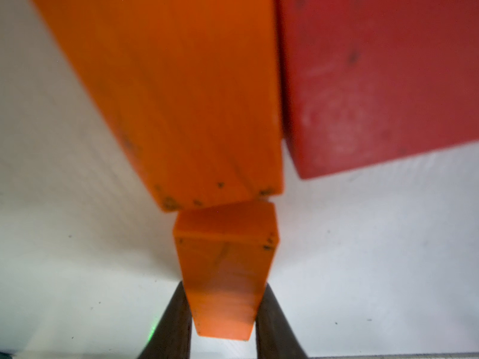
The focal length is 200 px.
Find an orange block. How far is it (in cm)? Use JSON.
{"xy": [221, 288], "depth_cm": 7.0}
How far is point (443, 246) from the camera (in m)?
0.075
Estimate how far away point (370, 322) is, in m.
0.129
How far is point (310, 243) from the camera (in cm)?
7.6
